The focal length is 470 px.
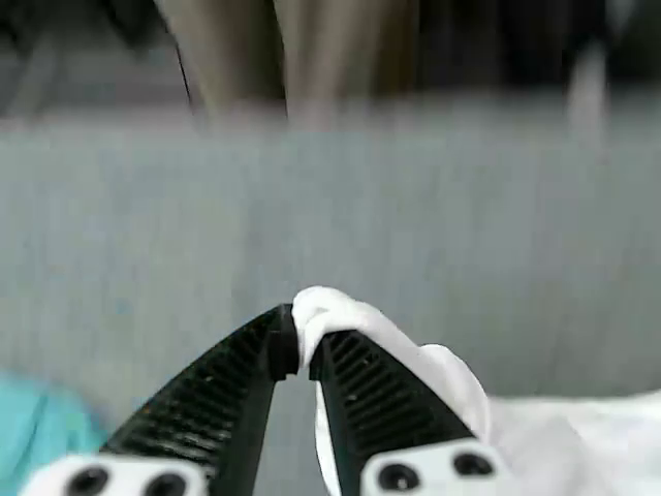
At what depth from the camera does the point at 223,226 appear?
0.45 m

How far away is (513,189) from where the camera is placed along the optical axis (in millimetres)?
422

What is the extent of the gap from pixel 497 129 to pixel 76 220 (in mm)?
414

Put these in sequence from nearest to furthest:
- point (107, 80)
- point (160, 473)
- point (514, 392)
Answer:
point (160, 473), point (514, 392), point (107, 80)

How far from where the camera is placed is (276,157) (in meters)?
0.46

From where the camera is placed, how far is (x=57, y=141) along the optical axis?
48.7cm

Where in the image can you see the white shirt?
[446,378]

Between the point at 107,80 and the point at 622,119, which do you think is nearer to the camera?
the point at 622,119

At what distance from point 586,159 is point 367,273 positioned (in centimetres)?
21.9

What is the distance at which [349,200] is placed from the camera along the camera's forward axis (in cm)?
43.8

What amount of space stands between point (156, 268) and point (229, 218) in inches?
3.29

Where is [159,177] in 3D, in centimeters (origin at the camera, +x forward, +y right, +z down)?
(46.8, -15.7, -6.7)

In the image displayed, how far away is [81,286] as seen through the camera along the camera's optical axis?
0.45 meters

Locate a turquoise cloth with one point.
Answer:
(36, 429)

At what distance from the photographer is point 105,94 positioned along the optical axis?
1.40m

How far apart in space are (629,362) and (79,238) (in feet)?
1.63

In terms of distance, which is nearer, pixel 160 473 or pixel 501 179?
pixel 160 473

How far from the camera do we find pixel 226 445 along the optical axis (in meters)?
0.08

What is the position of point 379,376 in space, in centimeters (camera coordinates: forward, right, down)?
(10.2, 1.3, 2.9)
